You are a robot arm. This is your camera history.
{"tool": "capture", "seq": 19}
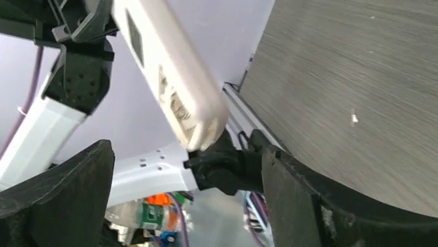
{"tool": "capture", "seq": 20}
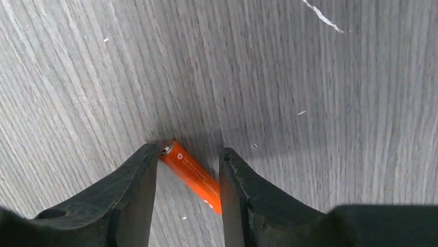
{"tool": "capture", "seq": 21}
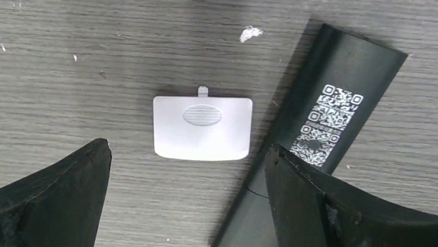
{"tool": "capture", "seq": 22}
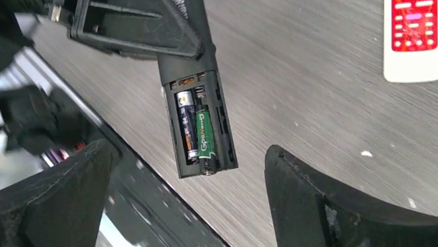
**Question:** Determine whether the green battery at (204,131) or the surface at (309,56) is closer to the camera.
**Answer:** the green battery at (204,131)

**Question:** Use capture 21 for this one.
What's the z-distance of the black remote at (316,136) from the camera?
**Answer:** 16.1 centimeters

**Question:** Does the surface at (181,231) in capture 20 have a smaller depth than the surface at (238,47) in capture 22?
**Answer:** yes

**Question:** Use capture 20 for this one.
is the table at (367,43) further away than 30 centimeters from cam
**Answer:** no

